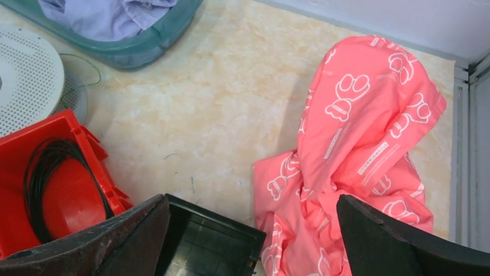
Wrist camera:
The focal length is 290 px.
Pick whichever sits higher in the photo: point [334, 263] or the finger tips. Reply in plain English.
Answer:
The finger tips are higher in the photo.
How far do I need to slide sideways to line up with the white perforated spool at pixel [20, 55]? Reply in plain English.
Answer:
For the fingers to line up with the white perforated spool at pixel [20, 55], the hand should shift 31.2 cm left.
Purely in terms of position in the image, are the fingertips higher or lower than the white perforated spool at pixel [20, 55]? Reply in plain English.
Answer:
The fingertips are lower in the image.
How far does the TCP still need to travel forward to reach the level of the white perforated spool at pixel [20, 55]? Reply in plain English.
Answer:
In the gripper's forward direction, the gap from the tips to the white perforated spool at pixel [20, 55] measures 26.3 cm.
